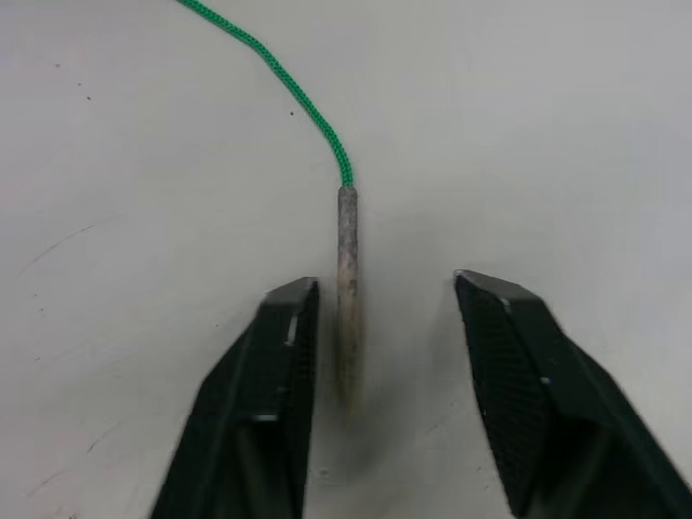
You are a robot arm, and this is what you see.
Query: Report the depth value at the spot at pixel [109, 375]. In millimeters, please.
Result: 95mm.
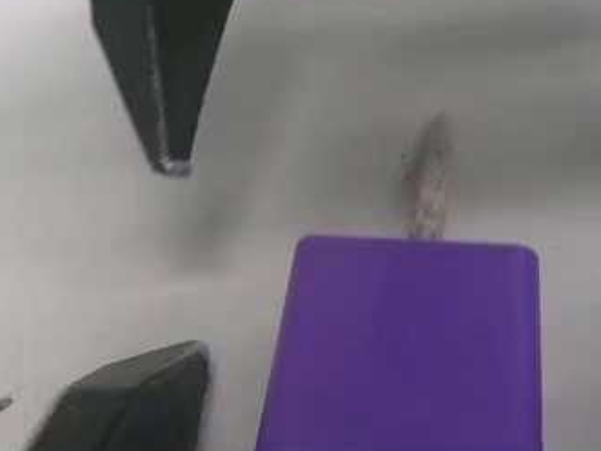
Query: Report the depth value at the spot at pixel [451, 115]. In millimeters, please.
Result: 126mm.
